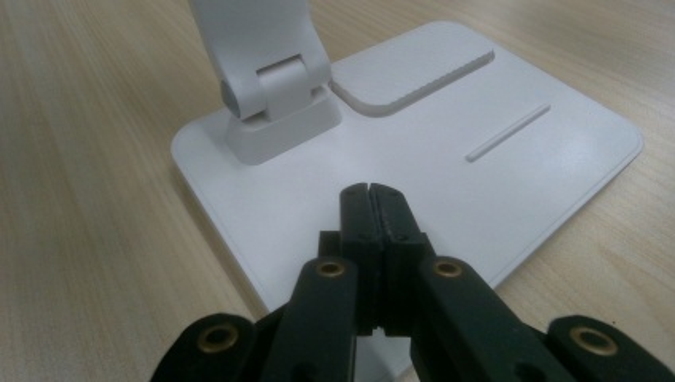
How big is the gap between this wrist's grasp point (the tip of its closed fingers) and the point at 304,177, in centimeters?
2.9

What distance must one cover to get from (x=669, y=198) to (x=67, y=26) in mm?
352

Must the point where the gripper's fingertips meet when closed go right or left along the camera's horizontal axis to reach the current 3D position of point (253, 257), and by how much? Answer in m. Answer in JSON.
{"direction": "left", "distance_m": 0.035}

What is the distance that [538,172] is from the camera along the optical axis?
13.3 cm

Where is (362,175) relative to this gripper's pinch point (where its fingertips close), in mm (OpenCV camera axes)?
(1, -12, 18)

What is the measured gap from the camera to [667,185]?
0.481ft

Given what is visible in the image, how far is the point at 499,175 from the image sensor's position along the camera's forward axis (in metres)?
0.13

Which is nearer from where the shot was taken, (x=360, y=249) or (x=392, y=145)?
(x=360, y=249)

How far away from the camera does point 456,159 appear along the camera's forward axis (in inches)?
5.36

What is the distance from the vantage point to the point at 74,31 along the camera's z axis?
0.752 ft

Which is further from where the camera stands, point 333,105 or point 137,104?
point 137,104

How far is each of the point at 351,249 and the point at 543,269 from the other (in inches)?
3.37

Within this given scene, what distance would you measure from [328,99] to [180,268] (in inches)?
3.32

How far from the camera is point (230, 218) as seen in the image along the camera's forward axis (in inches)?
4.67

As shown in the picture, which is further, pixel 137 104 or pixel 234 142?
pixel 137 104

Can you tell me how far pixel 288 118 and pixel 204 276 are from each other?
6.5 cm

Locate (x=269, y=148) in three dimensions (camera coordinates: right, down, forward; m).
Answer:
(-0.026, -0.016, 0.132)

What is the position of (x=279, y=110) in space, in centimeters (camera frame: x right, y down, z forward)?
(-2.1, -2.9, 12.6)

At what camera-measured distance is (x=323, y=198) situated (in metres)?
0.12

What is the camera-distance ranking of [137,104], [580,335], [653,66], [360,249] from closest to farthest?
[580,335], [360,249], [137,104], [653,66]

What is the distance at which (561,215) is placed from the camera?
0.399 ft

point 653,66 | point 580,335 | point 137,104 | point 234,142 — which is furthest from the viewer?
point 653,66

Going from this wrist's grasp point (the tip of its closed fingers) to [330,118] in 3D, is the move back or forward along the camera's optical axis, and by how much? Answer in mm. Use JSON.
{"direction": "forward", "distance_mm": 30}

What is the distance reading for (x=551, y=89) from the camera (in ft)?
0.54

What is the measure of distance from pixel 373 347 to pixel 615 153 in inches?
5.21

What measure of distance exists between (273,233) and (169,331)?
0.147 ft

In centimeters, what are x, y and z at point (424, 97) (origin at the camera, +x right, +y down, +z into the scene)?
(4.0, -4.3, 15.8)
